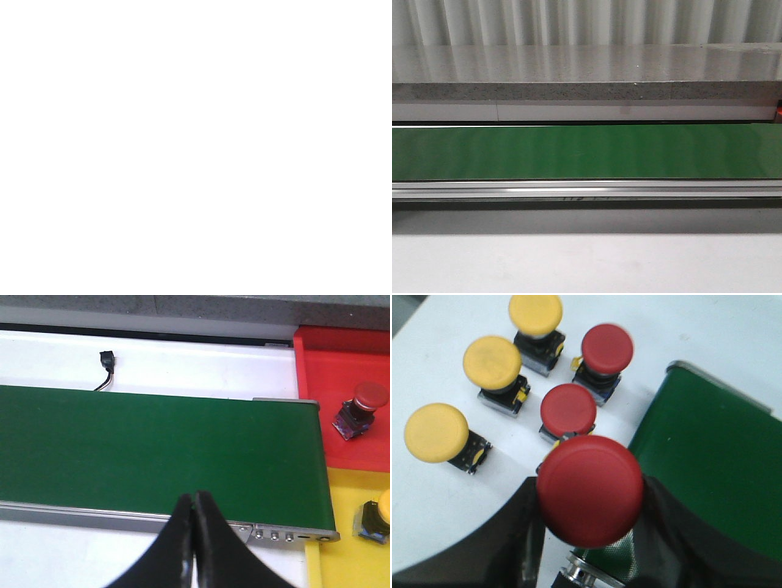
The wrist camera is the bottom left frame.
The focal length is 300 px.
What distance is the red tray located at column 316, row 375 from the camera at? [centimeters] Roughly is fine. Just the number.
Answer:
47
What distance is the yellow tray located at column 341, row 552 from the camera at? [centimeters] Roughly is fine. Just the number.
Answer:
33
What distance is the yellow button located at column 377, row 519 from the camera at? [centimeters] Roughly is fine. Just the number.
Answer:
30
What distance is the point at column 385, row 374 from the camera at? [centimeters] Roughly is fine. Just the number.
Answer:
47
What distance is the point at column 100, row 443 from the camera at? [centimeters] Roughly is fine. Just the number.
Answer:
34
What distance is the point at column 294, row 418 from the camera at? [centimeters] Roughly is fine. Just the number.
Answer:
35
